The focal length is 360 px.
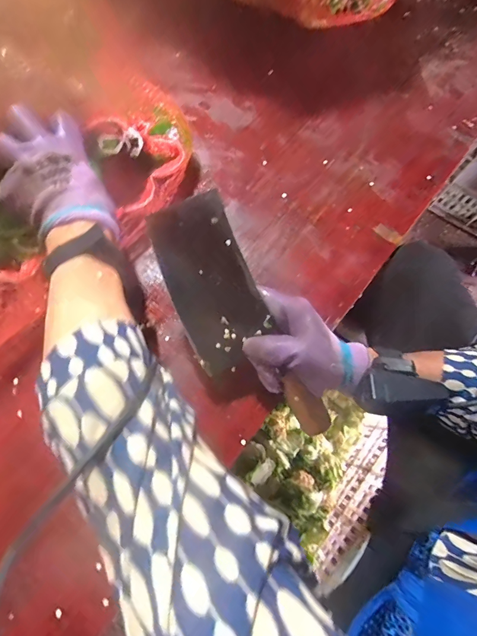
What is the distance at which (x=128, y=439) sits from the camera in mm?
163

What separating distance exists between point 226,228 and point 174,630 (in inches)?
10.66

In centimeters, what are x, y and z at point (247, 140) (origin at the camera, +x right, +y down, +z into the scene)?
(1.2, -22.6, 45.9)

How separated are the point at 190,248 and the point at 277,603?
256 mm

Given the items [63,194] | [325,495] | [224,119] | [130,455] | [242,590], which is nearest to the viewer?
[242,590]

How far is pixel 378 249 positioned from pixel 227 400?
24.0cm

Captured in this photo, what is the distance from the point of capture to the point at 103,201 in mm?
329

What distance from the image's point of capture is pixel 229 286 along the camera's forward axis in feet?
1.067

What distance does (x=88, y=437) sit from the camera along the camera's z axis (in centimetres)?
16.1

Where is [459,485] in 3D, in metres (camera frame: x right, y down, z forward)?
(0.226, 0.172, 0.368)

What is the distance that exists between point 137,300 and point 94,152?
16.3cm

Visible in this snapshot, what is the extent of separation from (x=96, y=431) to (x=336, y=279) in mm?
312

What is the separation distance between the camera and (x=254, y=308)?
0.330 metres

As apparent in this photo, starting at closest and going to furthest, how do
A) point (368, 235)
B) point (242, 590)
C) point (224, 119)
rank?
1. point (242, 590)
2. point (368, 235)
3. point (224, 119)

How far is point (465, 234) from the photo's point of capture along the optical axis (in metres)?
0.820

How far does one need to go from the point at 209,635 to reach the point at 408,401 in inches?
8.96

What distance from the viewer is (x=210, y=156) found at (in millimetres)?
455

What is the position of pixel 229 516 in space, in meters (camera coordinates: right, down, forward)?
(-0.003, 0.079, 0.142)

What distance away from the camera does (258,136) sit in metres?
0.455

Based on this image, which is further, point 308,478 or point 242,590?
point 308,478

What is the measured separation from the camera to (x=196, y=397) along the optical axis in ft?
1.175

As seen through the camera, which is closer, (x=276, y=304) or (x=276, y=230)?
(x=276, y=304)

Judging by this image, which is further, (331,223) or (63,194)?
(331,223)
